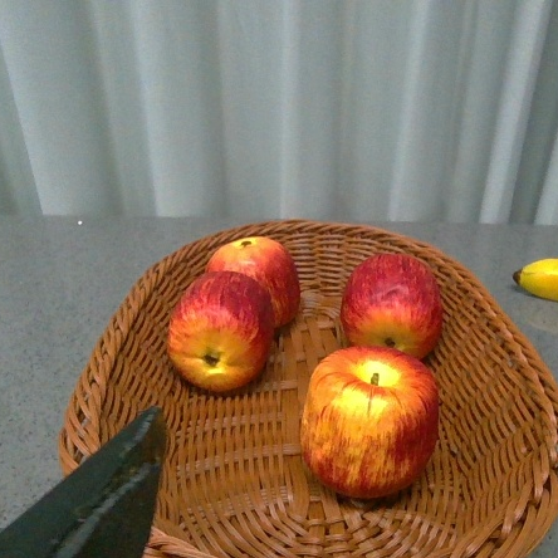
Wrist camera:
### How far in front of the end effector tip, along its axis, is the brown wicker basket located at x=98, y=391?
Along the tool axis, the brown wicker basket located at x=98, y=391 sits beyond the tool tip by 11.1 cm.

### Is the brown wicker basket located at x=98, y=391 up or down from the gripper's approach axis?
In the gripper's frame, the vertical direction toward the brown wicker basket located at x=98, y=391 is down.

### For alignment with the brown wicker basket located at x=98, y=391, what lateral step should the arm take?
The side-to-side move that centers the gripper on the brown wicker basket located at x=98, y=391 is 11.0 cm left.

